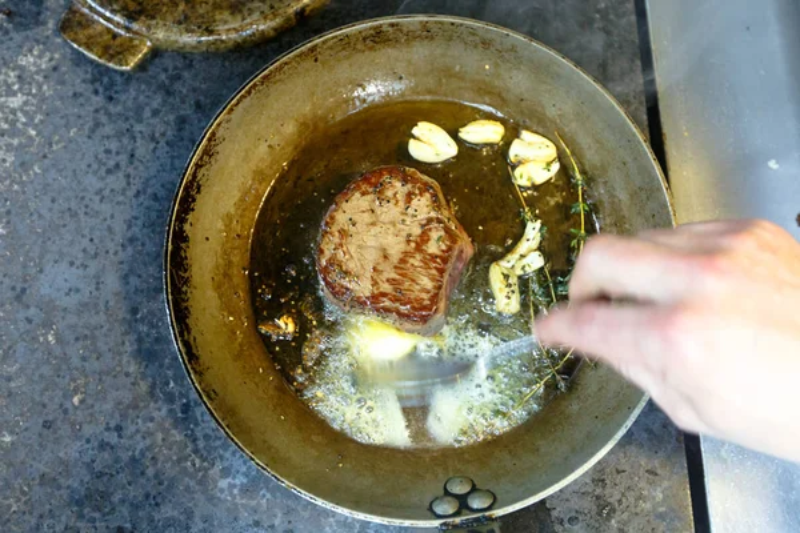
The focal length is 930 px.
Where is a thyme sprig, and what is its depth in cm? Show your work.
Location: (578, 204)
Edges: (558, 132), (579, 255)
Size in the image = √((579 - 558)² + (255 - 132)²) = 125 px
Physical size ≈ 7.0 cm
Depth = focal length × physical size / size in the image = 930 × 7.0 / 125 = 52.1 cm
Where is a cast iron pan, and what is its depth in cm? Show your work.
Location: (254, 172)
Edges: (342, 508), (434, 16)
Size in the image = √((434 - 342)² + (508 - 16)²) = 501 px
Physical size ≈ 27.8 cm
Depth = focal length × physical size / size in the image = 930 × 27.8 / 501 = 51.6 cm
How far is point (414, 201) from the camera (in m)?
0.50
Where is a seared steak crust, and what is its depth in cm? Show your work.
Location: (394, 249)
Edges: (370, 171), (418, 332)
Size in the image = √((418 - 370)² + (332 - 171)²) = 168 px
Physical size ≈ 9.1 cm
Depth = focal length × physical size / size in the image = 930 × 9.1 / 168 = 50.4 cm
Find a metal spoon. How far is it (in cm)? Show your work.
Location: (438, 369)
Edges: (370, 383), (536, 343)
Size in the image = √((536 - 370)² + (383 - 343)²) = 171 px
Physical size ≈ 9.6 cm
Depth = focal length × physical size / size in the image = 930 × 9.6 / 171 = 52.2 cm
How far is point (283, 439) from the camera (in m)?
0.51
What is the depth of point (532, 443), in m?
0.52
